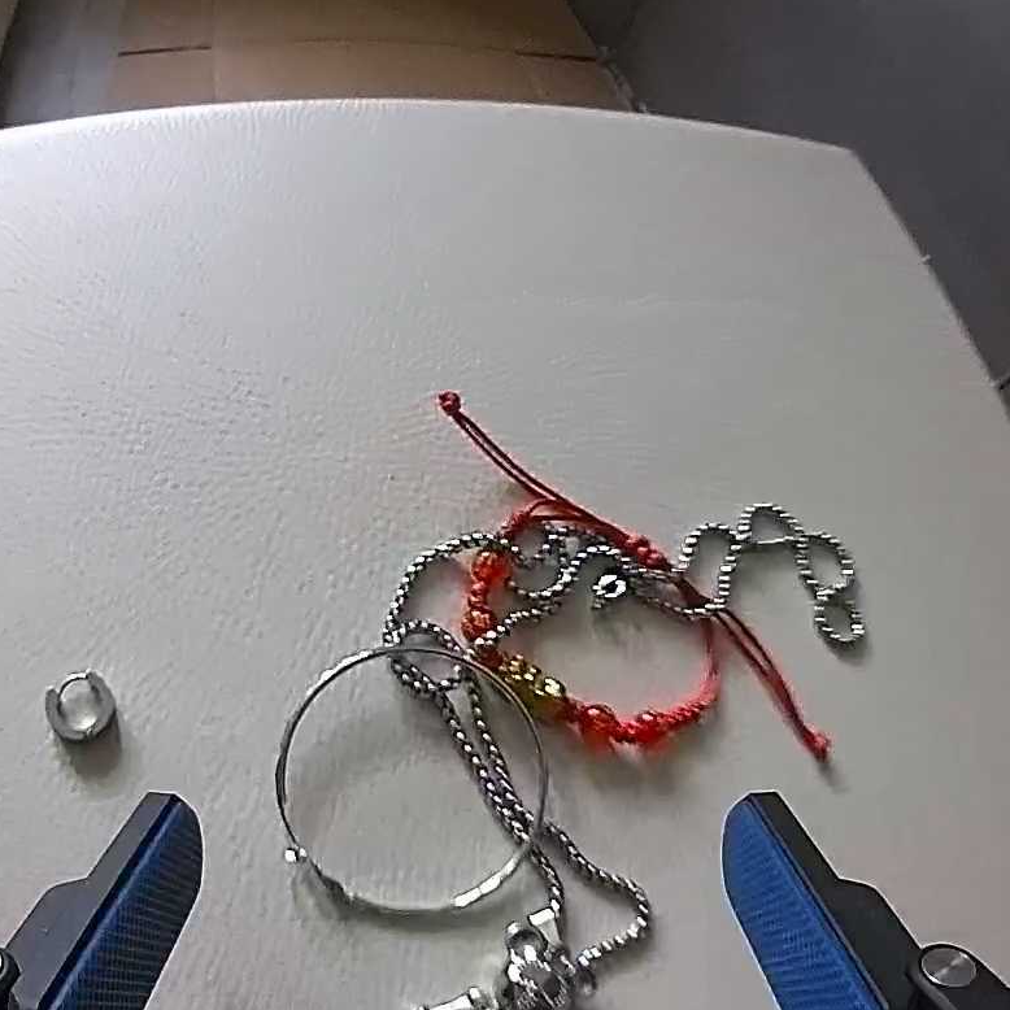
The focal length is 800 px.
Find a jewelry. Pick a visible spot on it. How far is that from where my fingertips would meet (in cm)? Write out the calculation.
Where the fingertips would meet: pixel (454, 794), depth: about 13.1 cm
Jewelry: pixel (490, 770), depth: about 14.7 cm
Forward = object depth - fingertip depth = 14.7 - 13.1 = 1.6 cm
Right of the fingertips: about 0.7 cm
Down from the fingertips: about 0.0 cm
Straight-line distance = sqrt(forward^2 + right^2 + down^2) = sqrt(1.6^2 + 0.7^2 + 0.0^2) = 1.7 cm
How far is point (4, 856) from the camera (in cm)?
12.0
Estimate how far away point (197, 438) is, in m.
0.16
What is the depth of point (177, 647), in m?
0.14
